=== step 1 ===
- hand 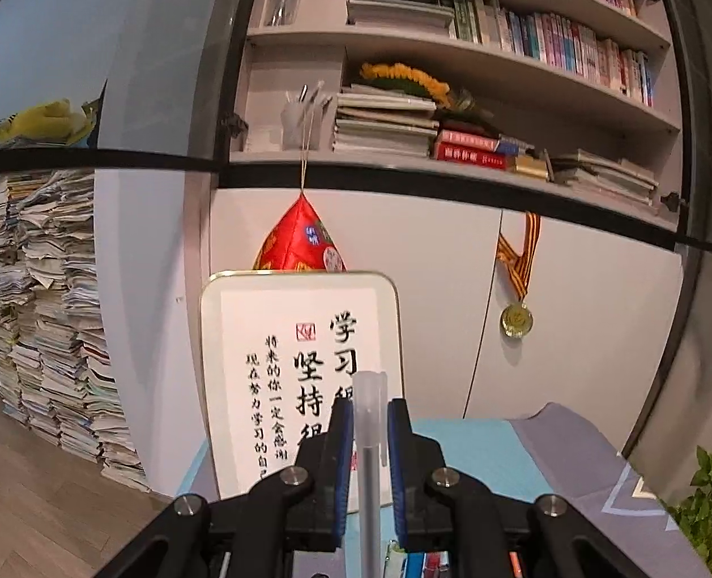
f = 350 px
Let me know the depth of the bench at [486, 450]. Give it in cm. 39.7
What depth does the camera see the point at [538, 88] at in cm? 61.8
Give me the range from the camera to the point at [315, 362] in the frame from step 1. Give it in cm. 31.4
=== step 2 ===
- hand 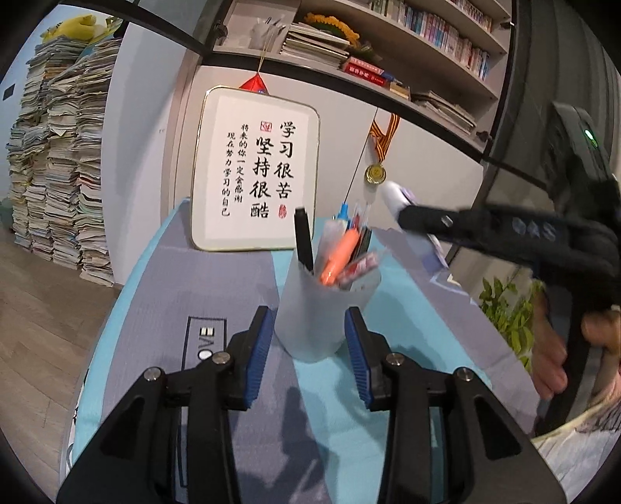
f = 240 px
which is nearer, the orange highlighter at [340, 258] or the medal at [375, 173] orange highlighter
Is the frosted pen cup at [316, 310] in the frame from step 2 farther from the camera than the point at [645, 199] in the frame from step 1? no
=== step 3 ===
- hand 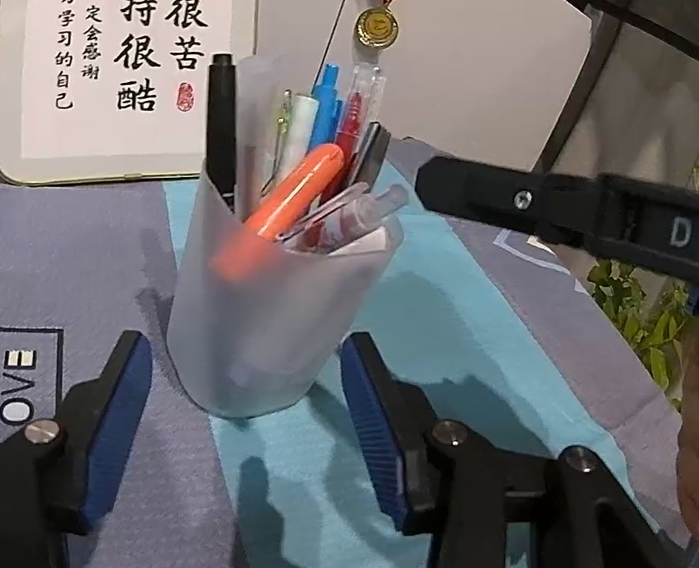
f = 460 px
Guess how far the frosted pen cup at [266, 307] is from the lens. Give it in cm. 14.9
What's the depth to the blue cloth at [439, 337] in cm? 29.2
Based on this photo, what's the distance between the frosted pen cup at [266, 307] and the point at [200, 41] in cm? 23.1
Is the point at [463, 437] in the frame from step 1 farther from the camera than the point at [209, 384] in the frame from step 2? yes
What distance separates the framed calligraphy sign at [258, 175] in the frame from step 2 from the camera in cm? 32.2
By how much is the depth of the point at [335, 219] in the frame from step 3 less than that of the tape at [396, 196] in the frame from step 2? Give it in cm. 3.5
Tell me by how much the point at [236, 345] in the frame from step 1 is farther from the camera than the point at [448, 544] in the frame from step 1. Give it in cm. 23.7
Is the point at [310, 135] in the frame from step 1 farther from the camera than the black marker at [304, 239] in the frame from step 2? yes
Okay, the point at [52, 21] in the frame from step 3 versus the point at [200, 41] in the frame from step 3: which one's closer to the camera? point at [52, 21] in the frame from step 3
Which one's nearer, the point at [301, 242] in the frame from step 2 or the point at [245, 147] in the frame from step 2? point at [301, 242] in the frame from step 2
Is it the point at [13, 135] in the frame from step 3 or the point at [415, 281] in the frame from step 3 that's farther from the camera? point at [415, 281] in the frame from step 3
